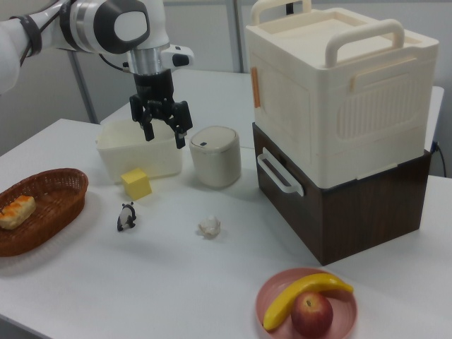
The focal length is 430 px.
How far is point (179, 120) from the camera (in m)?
0.864
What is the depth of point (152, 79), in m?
0.831
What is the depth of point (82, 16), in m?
0.709
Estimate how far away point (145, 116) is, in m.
0.909
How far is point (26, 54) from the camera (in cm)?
71.4
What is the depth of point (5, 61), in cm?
56.9
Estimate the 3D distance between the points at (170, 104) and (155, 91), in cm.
4.3
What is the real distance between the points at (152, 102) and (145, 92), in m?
0.044
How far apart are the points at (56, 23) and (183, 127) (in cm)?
29.5
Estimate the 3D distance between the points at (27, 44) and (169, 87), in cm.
26.5
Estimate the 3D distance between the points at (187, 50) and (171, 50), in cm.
3.6
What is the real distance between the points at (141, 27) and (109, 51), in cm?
7.0
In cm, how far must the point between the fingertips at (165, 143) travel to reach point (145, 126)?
6.0
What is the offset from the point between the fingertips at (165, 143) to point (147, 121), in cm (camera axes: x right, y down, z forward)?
-4.1, -4.8, 0.3
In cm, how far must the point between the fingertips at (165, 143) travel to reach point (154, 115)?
7.1
